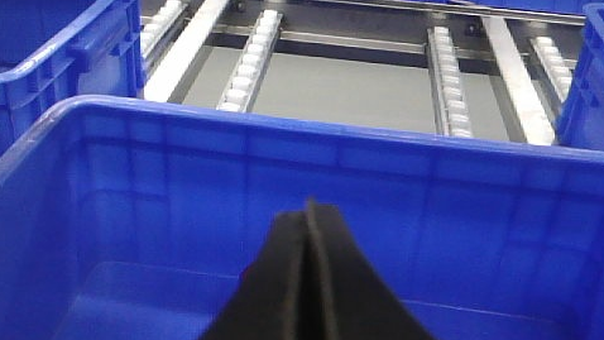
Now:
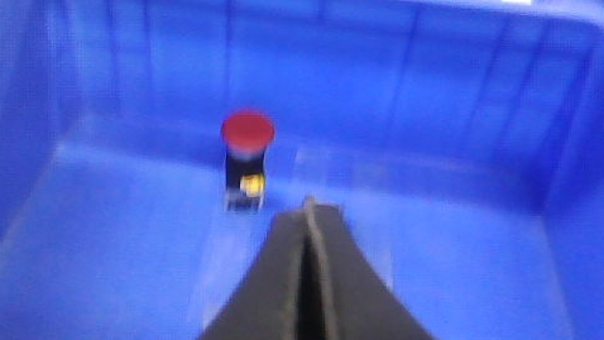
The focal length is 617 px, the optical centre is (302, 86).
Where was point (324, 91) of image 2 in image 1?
hidden
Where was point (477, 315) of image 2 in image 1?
out of view
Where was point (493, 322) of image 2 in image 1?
out of view
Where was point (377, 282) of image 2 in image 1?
on the gripper
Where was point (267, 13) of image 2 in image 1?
[285, 159]
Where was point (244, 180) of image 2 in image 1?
hidden
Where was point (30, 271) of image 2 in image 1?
out of view
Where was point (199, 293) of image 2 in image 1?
out of view
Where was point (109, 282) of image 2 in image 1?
out of view
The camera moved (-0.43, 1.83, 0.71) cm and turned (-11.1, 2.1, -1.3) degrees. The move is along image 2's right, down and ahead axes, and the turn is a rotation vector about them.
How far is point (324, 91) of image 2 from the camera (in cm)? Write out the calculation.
Match in image 1: hidden, so can't triangulate
Estimated depth ~ 49.4 cm
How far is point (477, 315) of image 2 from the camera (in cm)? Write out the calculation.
Match in image 1: out of view, so can't triangulate
Estimated depth ~ 42.7 cm
